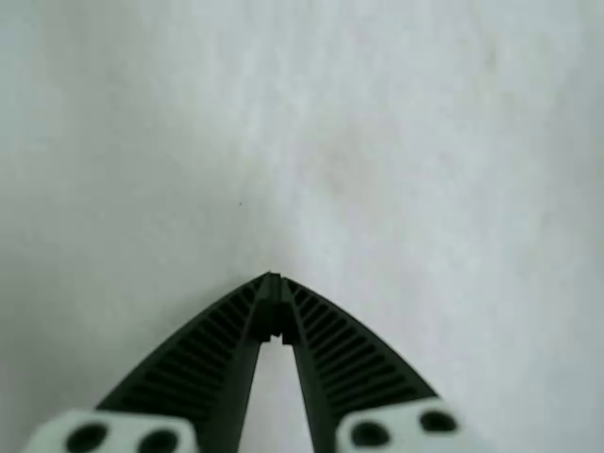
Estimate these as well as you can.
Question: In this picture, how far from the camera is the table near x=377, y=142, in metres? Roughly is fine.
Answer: 0.13 m

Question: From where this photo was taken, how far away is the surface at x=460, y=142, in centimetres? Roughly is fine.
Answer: 13 cm

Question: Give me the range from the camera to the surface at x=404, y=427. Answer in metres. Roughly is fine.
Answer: 0.07 m

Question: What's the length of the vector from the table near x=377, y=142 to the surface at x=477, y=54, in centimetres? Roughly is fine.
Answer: 4 cm

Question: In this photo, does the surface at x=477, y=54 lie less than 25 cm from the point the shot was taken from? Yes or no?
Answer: Yes

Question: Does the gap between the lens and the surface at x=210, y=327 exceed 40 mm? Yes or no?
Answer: Yes

